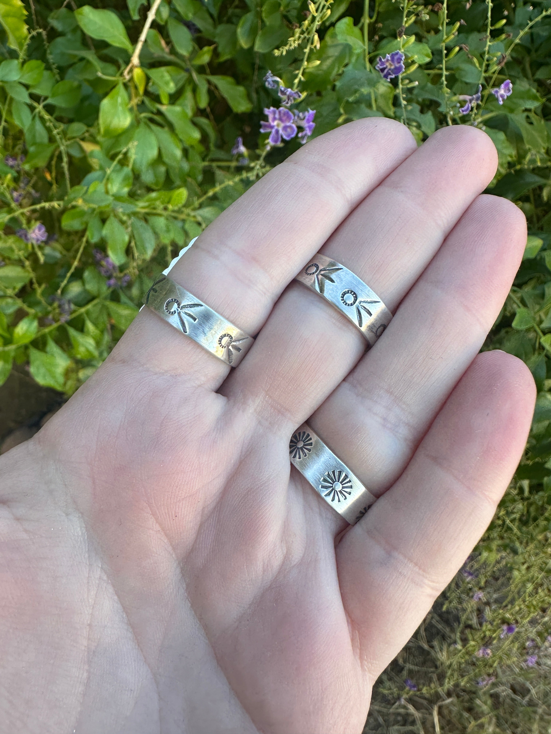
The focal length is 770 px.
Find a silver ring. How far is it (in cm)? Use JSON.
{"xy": [197, 321], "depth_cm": 13.1}
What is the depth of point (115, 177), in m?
0.146
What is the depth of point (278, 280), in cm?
13.6
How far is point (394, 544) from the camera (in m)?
0.123
